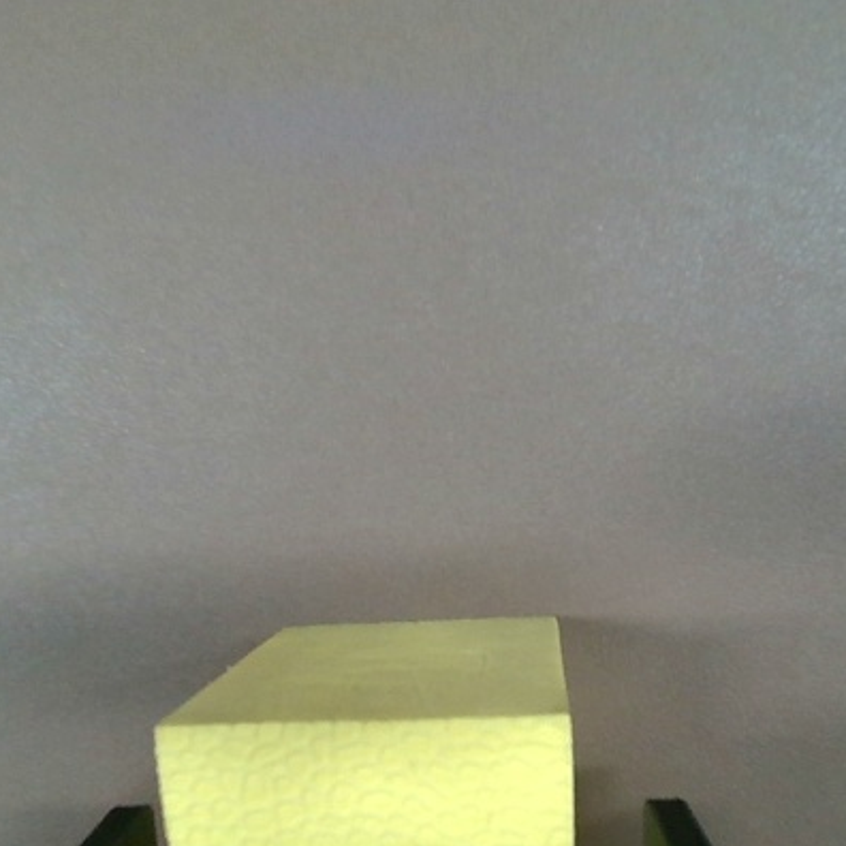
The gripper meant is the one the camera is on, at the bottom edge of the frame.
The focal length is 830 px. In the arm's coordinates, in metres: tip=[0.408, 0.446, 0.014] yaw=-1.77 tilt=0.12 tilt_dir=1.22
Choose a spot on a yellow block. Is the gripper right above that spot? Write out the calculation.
Yellow block: pixel (379, 819)
Spot straight below the gripper: (403, 814)
Offset right in the picture ≈ 0.005 m, after correcting for the viewing angle (in raw pixels, the point is left of the landing spot)
Offset up in the picture ≈ 0.022 m
Picture right, in the arm's axes = (cos(yaw), sin(yaw)) = (cos(-1.77), sin(-1.77)) = (-0.198, -0.980)
Picture up, in the arm's axes = (-sin(yaw), cos(yaw)) = (0.980, -0.198)
Move = offset right · picture right + offset up · picture up = 0.005 · (-0.198, -0.980) + 0.022 · (0.980, -0.198) = (0.021, -0.009) m
New position = tip + move = (0.408, 0.446) + (0.021, -0.009) = (0.429, 0.437) m
Distance to move = √(0.021² + (-0.009)²) = 0.023 m
Lined up (within 0.02 m)? 0.023 ≥ 0.02, so no
